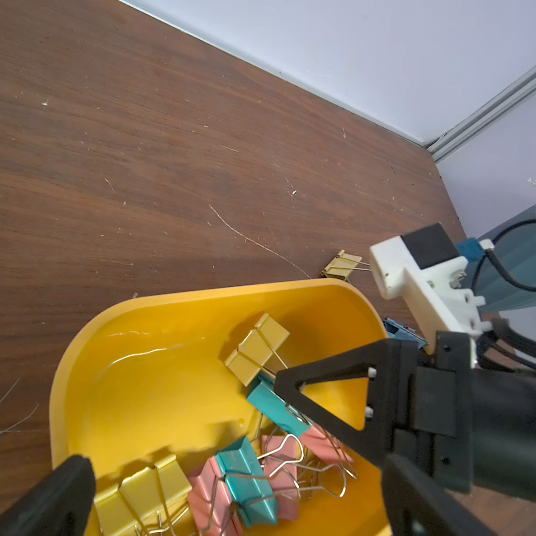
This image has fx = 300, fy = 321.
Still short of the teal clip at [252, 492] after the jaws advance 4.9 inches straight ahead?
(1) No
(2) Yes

(1) No

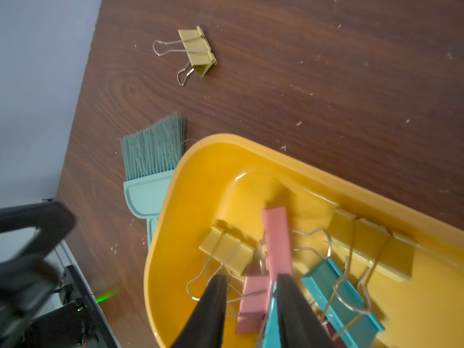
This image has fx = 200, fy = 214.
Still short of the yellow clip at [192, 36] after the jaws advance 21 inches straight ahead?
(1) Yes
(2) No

(2) No

